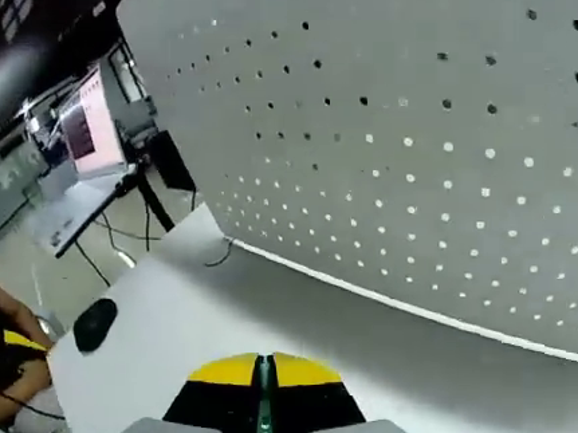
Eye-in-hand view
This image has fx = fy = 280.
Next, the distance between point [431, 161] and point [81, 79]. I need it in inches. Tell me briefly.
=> It's about 29.2 inches.
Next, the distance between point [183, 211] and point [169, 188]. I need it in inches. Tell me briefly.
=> It's about 25.1 inches.
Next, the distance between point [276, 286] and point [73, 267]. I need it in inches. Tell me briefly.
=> It's about 110.8 inches.
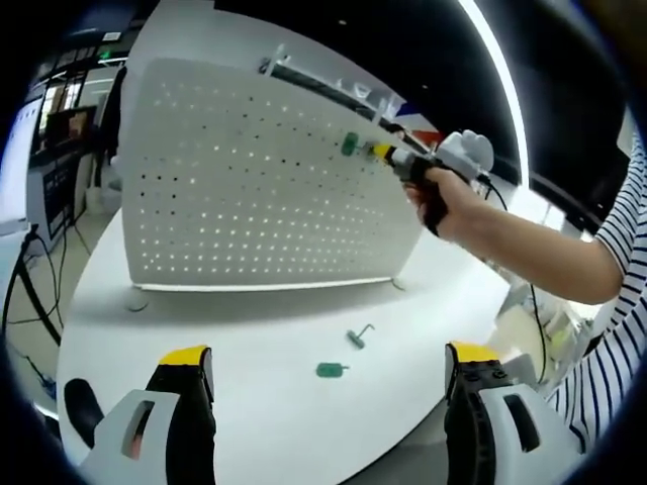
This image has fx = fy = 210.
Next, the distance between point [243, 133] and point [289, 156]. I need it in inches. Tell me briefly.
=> It's about 3.2 inches.
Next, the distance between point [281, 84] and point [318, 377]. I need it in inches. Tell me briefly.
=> It's about 17.1 inches.
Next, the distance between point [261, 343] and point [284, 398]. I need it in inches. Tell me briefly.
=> It's about 4.0 inches.
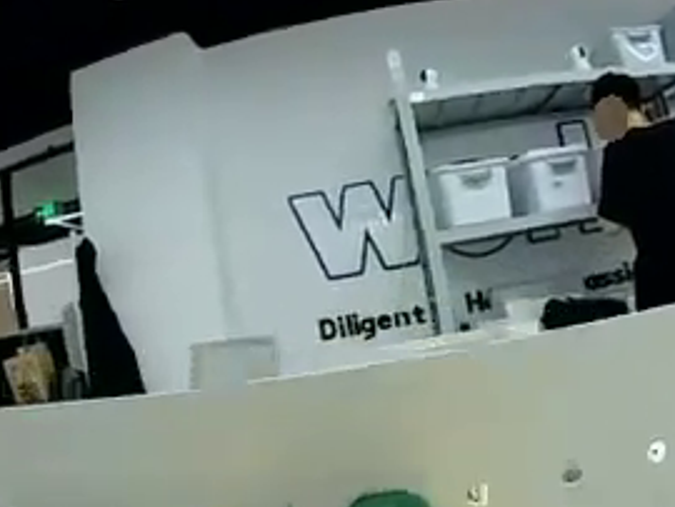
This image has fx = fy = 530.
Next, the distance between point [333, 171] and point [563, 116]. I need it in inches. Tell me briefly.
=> It's about 49.1 inches.
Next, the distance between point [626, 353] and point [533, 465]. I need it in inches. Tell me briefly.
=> It's about 1.5 inches.
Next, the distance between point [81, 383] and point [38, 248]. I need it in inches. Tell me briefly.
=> It's about 59.8 inches.
